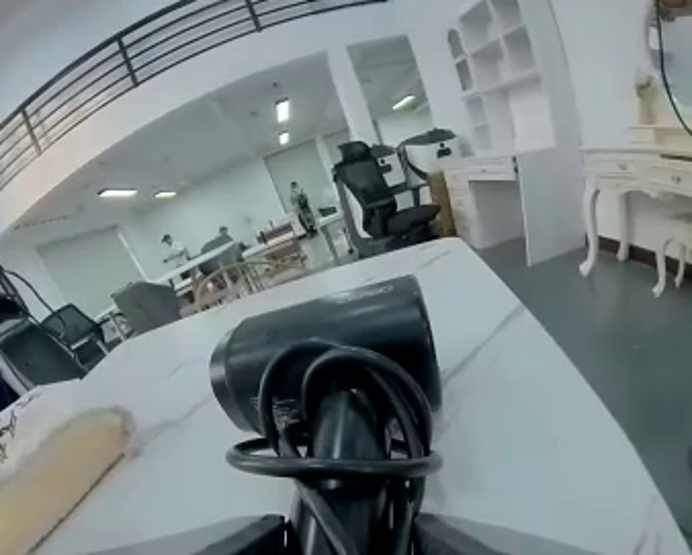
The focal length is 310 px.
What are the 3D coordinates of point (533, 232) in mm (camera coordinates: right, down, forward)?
(1250, -354, 1954)

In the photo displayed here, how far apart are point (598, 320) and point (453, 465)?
5.397 feet

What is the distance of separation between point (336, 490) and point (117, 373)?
1.673 ft

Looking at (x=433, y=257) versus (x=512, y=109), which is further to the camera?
(x=512, y=109)

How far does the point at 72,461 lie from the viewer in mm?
174

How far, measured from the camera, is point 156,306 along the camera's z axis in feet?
6.112

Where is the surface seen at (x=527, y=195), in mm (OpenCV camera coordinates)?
(1154, -577, 1886)

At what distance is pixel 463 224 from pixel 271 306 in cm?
266.1

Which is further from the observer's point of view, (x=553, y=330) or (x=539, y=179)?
(x=539, y=179)

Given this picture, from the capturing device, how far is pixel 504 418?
140 mm

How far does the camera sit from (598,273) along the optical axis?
5.388ft

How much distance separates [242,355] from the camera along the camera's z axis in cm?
16.4

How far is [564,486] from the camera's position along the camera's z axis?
94 millimetres

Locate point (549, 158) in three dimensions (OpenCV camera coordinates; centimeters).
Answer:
(130.4, -84.1, 184.6)

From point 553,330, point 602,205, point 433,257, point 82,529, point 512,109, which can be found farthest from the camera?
point 512,109

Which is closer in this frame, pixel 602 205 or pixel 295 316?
pixel 295 316

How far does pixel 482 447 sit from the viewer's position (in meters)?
0.128

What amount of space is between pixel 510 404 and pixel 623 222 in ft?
7.434

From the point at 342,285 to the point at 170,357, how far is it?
0.261 meters

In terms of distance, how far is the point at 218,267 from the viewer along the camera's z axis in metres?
2.243

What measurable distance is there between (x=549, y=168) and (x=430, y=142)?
4.828 ft

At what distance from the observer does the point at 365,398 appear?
0.370 feet

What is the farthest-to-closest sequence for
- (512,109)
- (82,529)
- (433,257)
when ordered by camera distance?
(512,109) → (433,257) → (82,529)
